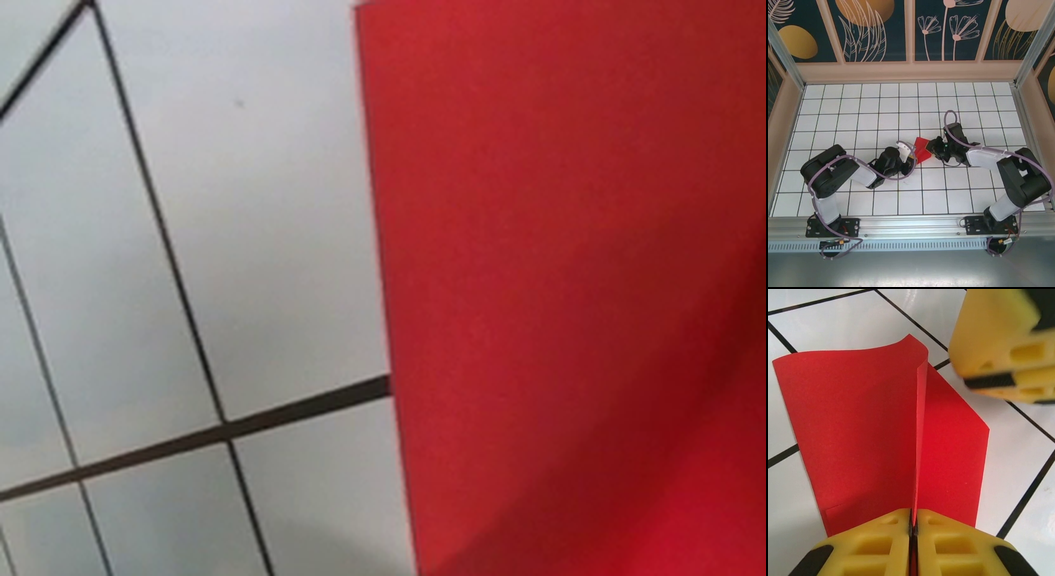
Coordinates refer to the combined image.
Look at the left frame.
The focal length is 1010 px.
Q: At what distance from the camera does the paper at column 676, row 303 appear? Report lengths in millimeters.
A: Approximately 121 mm.
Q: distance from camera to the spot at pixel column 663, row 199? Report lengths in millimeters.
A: Somewhere near 120 mm.
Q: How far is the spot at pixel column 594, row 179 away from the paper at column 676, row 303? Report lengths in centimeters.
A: 2 cm or so.
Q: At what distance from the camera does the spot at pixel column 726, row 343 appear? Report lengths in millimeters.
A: It's about 115 mm away.
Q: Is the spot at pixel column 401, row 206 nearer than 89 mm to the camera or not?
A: No
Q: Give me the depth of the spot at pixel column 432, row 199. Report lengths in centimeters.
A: Maybe 15 cm.
